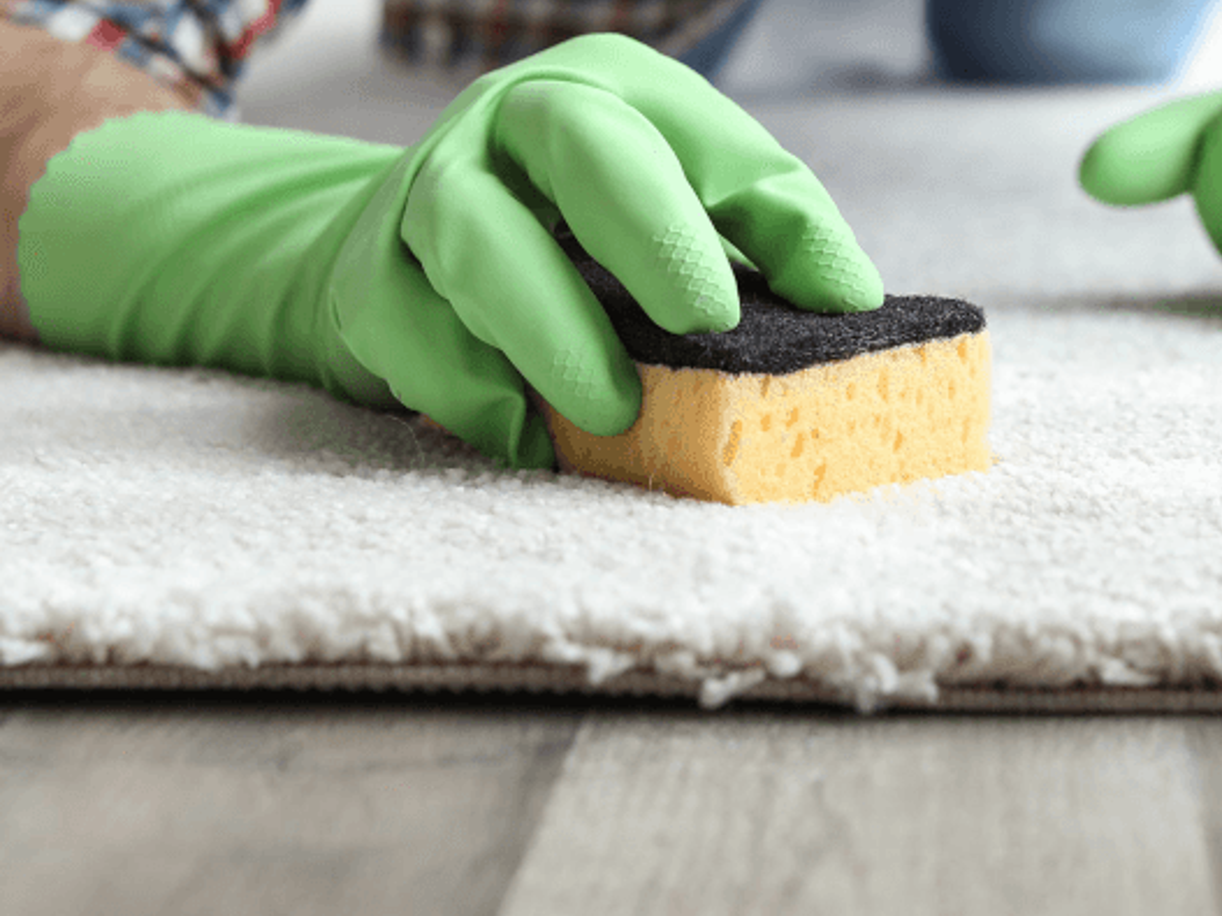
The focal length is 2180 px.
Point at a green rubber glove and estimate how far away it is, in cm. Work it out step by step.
Location: (437, 244)
Endpoints: (26, 265), (840, 216)
Apparent span = sqrt((840 - 26)^2 + (265 - 216)^2) = 815 px
True span ≈ 20.7 cm
Depth = focal length * true span / apparent span = 2180 * 20.7 / 815 = 55.4 cm
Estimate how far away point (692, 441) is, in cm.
51.0
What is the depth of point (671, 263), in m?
0.51
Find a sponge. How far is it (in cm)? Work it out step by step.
Location: (794, 400)
Endpoints: (539, 409), (988, 386)
Apparent span = sqrt((988 - 539)^2 + (409 - 386)^2) = 450 px
True span ≈ 10.7 cm
Depth = focal length * true span / apparent span = 2180 * 10.7 / 450 = 51.8 cm
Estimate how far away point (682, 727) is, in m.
0.43
